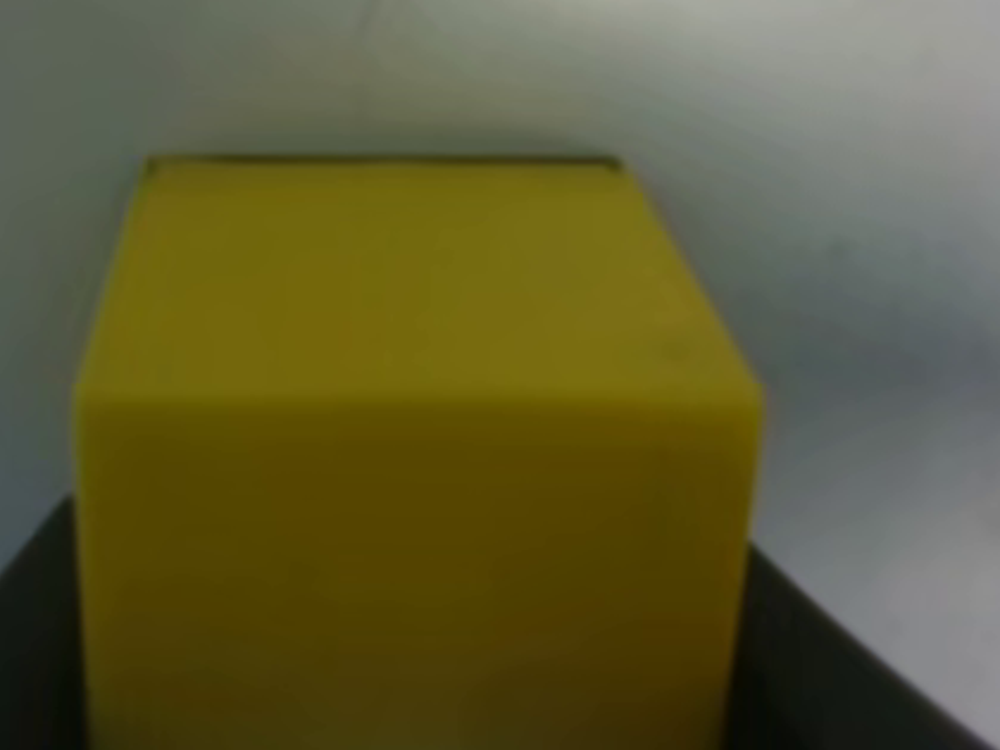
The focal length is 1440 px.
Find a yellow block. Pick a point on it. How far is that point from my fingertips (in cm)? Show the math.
Where the fingertips would meet: pixel (390, 555), depth ≈ 12.4 cm
Yellow block: pixel (420, 417), depth ≈ 8.5 cm
Forward = object depth − fingertip depth = 8.5 − 12.4 = -3.9 cm
Right of the fingertips ≈ 0.1 cm
Down from the fingertips ≈ -1.8 cm
Total distance = √(forward² + right² + down²) = √((-3.9)² + 0.1² + (-1.8)²) = 4.3 cm
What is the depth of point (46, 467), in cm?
13.1
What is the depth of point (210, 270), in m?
0.100
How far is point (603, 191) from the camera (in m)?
0.116
